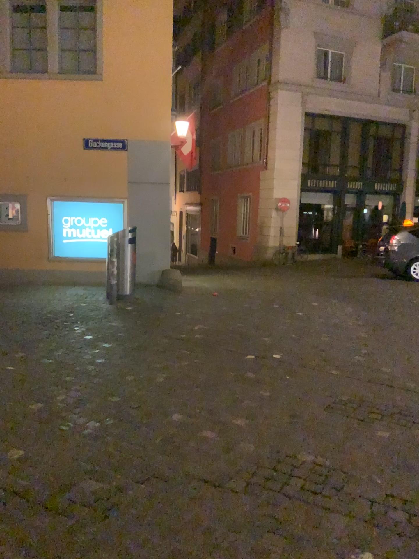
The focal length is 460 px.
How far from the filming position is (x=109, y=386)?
3.96 metres

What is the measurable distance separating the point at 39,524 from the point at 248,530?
1.01m

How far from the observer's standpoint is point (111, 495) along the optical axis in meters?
2.46

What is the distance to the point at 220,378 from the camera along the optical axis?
4.21m

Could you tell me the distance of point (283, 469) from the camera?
2707 millimetres

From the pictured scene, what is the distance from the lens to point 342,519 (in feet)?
7.46

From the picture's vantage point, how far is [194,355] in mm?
4836

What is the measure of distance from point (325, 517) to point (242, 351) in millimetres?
2715

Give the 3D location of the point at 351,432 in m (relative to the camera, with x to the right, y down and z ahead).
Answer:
(0.97, 1.08, 3.16)

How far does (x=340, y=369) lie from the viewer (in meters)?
4.42

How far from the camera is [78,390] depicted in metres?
3.85

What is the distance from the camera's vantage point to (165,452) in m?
2.90

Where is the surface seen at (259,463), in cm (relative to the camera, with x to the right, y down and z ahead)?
(31, 113, 278)

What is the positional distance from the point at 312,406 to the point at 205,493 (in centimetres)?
139

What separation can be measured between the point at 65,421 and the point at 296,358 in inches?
95.0

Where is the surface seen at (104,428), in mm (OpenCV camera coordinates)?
(-718, 1069, 3207)
